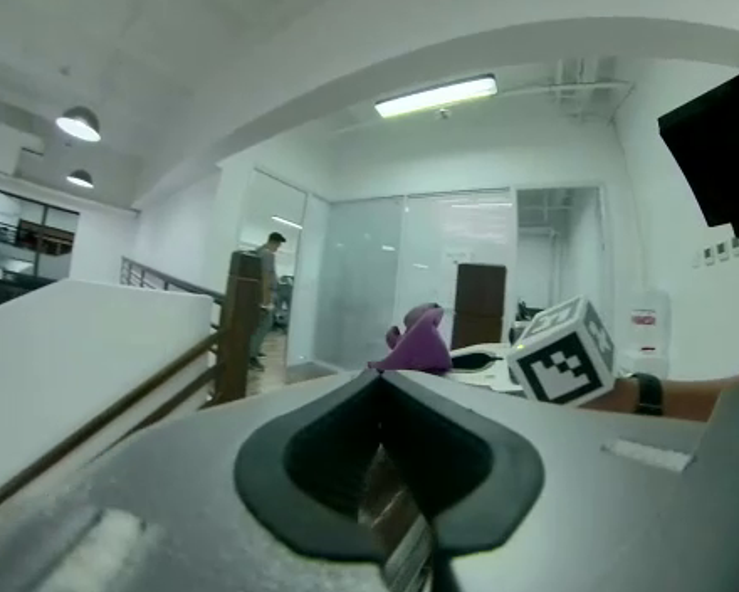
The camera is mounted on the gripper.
**Question:** Does the gap between the lens and the spot at pixel (434, 258) exceed 6 meters?
(A) Yes
(B) No
**Answer:** B

**Question:** Is the spot at pixel (467, 108) less than 5 meters from the camera?
(A) Yes
(B) No
**Answer:** A

**Question:** Depth estimate for the spot at pixel (388, 105), please.
(A) 0.93 meters
(B) 8.00 meters
(C) 3.91 meters
(D) 1.91 meters
**Answer:** D

**Question:** Can you tell me whether the spot at pixel (283, 271) or the spot at pixel (455, 169) is closer to the camera?
(A) the spot at pixel (455, 169)
(B) the spot at pixel (283, 271)
**Answer:** A

**Question:** I need to know: is the spot at pixel (293, 310) over 2 meters from the camera?
(A) No
(B) Yes
**Answer:** B

**Question:** What's the camera's distance to the spot at pixel (314, 306)?
(A) 1.64 meters
(B) 3.48 meters
**Answer:** B

